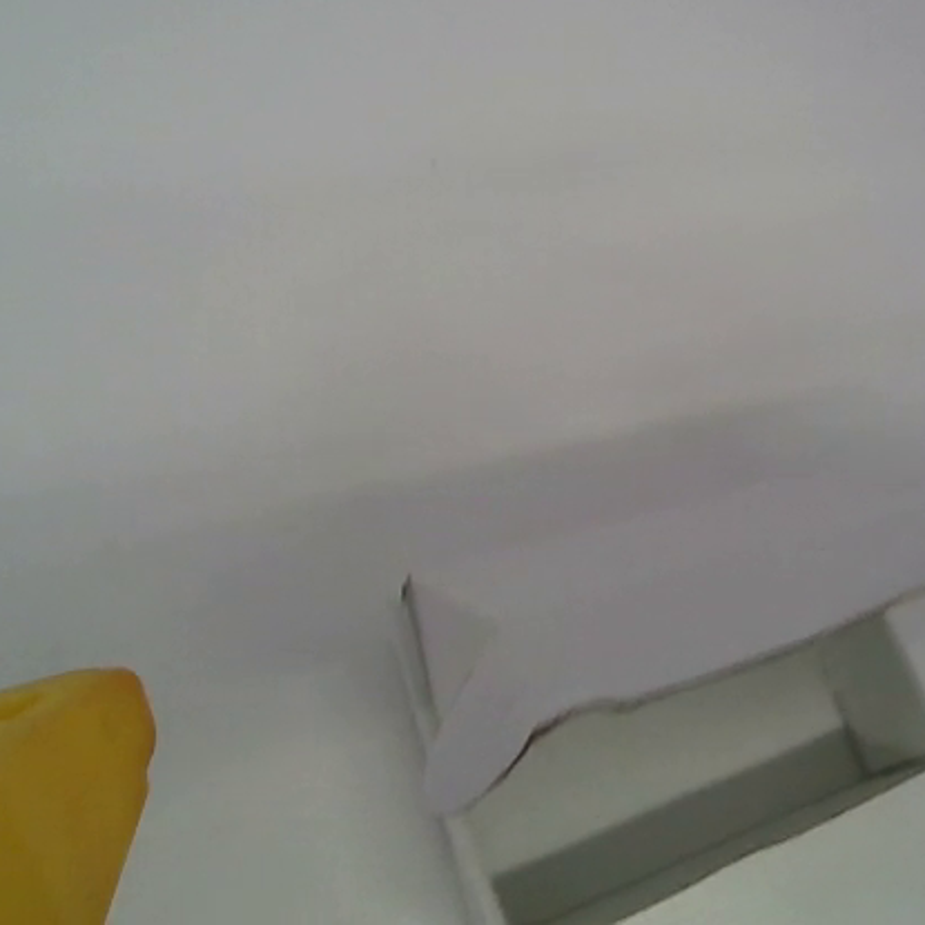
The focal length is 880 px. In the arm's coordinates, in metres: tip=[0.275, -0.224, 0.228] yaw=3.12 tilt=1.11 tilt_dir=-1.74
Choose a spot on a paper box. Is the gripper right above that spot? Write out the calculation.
Paper box: pixel (645, 756)
Spot straight below the gripper: (386, 911)
Offset right in the image ≈ 0.082 m
Offset up in the image ≈ 0.049 m
Image right, in the arm's axes = (cos(yaw), sin(yaw)) = (cos(3.12), sin(3.12)) = (-1.000, 0.022)
Image up, in the arm's axes = (-sin(yaw), cos(yaw)) = (-0.022, -1.000)
Move = offset right * image right + offset up * image up = 0.082 * (-1.000, 0.022) + 0.049 * (-0.022, -1.000) = (-0.083, -0.047) m
Goal = tip + move = (0.275, -0.224) + (-0.083, -0.047) = (0.192, -0.271) m
Length of the move = sqrt((-0.083)^2 + (-0.047)^2) = 0.095 m
Lined up (within 0.02 m)? 0.095 >= 0.02, so no
